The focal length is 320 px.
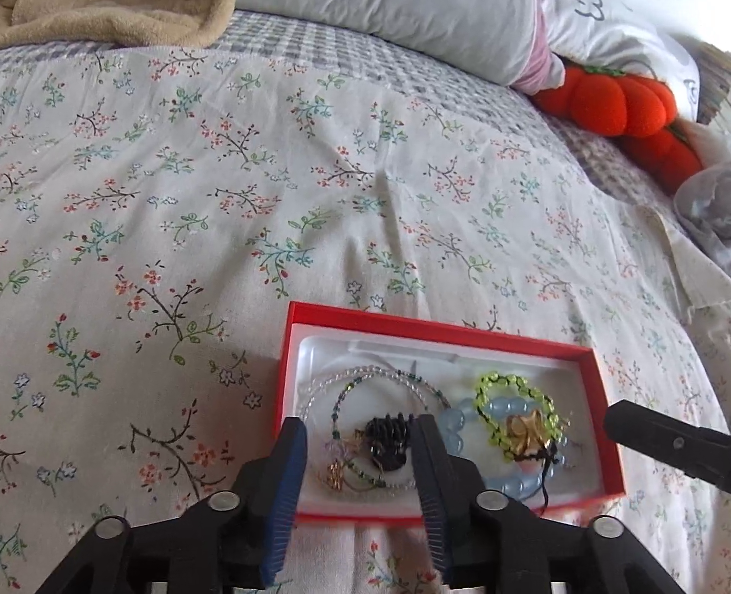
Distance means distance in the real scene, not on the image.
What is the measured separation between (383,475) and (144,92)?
41.3 cm

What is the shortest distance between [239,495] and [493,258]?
292 mm

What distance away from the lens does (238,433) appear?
17.9cm

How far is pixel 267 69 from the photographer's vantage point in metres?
0.347

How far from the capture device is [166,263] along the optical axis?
22.4 centimetres

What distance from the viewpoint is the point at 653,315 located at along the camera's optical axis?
1.202 ft

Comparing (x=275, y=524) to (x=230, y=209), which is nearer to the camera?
(x=275, y=524)

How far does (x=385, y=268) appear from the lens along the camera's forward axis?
26.8 centimetres

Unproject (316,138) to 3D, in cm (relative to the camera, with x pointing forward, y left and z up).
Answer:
(35.2, 4.7, 15.5)

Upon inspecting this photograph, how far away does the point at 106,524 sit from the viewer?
2.30 inches

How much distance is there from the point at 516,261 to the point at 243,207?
239 millimetres

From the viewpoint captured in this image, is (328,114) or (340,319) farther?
(328,114)

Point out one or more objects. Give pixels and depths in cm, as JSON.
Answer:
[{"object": "red box", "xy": [445, 336], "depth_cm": 19.1}]

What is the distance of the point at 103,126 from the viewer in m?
0.308

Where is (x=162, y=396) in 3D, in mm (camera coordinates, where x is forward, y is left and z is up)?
(174, 104, -49)

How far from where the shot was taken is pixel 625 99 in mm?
576

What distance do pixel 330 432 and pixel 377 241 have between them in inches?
6.55

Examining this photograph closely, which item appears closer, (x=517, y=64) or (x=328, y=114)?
(x=328, y=114)
